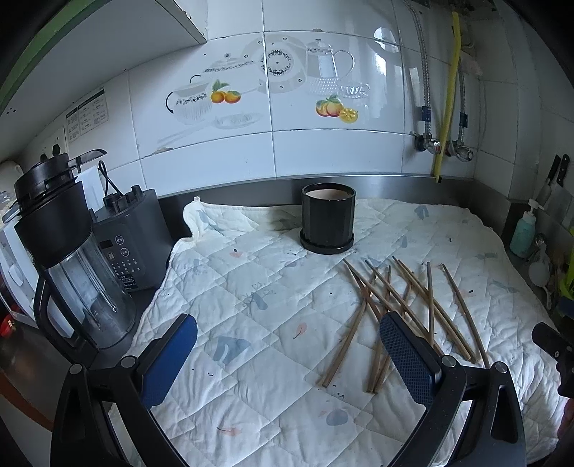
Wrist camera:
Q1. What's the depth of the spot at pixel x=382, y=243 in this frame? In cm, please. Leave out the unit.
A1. 44.0

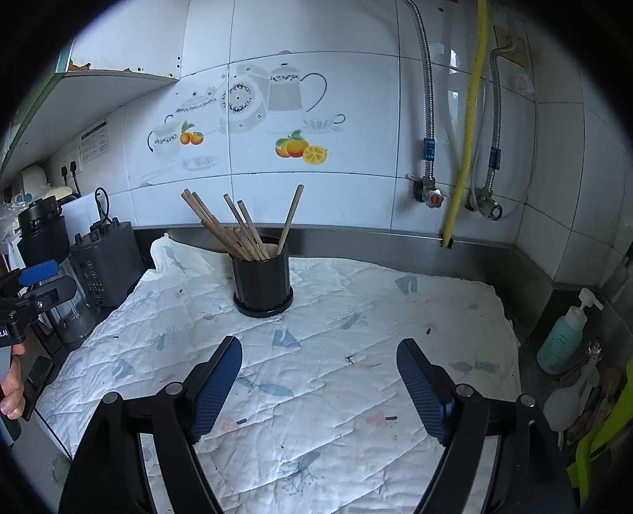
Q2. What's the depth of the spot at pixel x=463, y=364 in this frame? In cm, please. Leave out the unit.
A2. 30.8

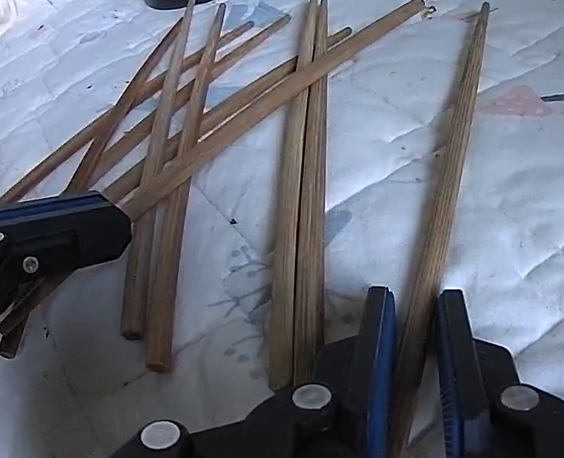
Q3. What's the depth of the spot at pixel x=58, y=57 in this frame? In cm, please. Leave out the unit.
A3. 34.6

